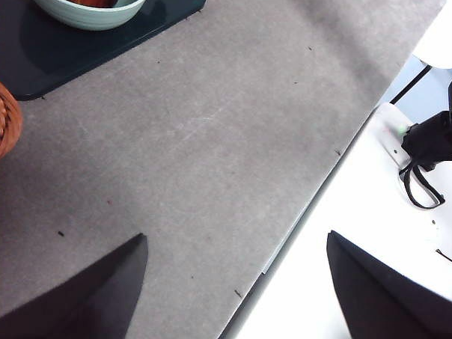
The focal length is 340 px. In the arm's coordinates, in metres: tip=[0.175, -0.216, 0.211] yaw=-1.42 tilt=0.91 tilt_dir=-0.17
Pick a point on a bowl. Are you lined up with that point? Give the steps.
Bowl: pixel (99, 14)
Spot straight below the gripper: (153, 299)
Offset right in the picture ~ -0.083 m
Offset up in the picture ~ 0.221 m
Picture right, in the arm's axes = (cos(yaw), sin(yaw)) = (cos(-1.42), sin(-1.42)) = (0.150, -0.989)
Picture up, in the arm's axes = (-sin(yaw), cos(yaw)) = (0.989, 0.150)
Move = offset right * picture right + offset up * picture up = -0.083 * (0.150, -0.989) + 0.221 * (0.989, 0.150) = (0.206, 0.115) m
Goal = tip + move = (0.175, -0.216) + (0.206, 0.115) = (0.381, -0.101) m
Distance to move = sqrt(0.206**2 + 0.115**2) = 0.236 m
Lined up (within 0.02 m)? 0.236 >= 0.02, so no
